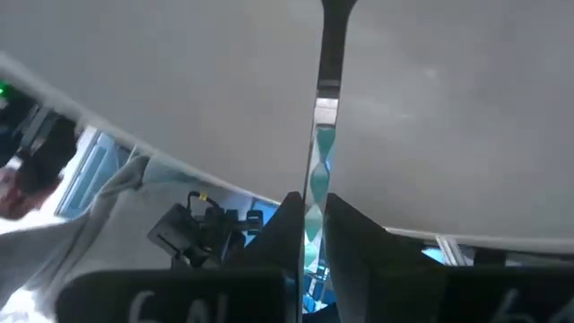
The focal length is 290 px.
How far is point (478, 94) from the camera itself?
14.7cm

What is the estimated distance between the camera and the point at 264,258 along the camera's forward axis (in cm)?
6.0

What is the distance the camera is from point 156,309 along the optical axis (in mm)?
34

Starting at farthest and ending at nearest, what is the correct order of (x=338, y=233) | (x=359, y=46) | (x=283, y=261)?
(x=359, y=46) → (x=338, y=233) → (x=283, y=261)

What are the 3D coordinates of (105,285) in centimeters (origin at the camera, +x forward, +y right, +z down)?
(3.3, -2.1, 1.4)

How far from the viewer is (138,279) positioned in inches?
1.31

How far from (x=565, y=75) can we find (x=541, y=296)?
13.0cm

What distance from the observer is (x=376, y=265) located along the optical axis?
60 mm

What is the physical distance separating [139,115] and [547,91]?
0.270 m

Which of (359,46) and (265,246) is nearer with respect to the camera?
(265,246)

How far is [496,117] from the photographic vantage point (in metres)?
0.161

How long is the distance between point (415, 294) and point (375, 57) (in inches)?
4.97

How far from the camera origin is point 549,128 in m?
0.156

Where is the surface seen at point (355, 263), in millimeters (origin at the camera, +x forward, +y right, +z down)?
(70, 17, 25)

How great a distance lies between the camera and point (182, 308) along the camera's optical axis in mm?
34

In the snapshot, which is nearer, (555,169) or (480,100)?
(480,100)

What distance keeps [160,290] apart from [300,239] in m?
0.043
